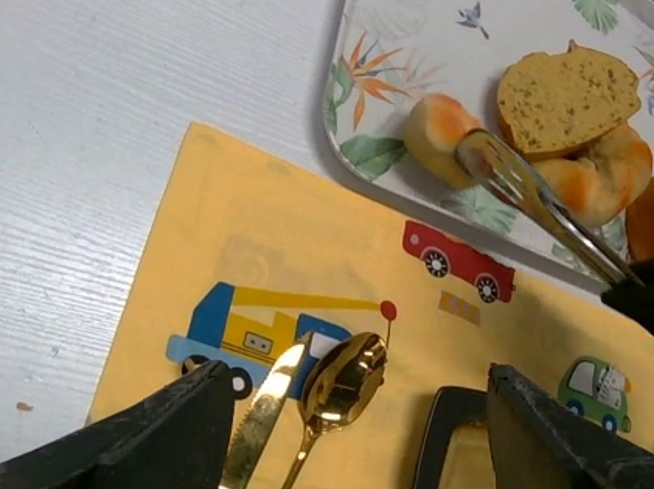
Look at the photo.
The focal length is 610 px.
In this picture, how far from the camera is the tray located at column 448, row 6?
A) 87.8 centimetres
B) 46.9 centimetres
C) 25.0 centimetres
B
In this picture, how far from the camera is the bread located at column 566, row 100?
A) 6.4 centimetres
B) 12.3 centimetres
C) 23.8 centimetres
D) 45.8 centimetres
D
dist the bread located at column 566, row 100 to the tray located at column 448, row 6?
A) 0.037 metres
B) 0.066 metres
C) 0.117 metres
C
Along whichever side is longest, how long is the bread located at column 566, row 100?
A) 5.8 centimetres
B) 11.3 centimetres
B
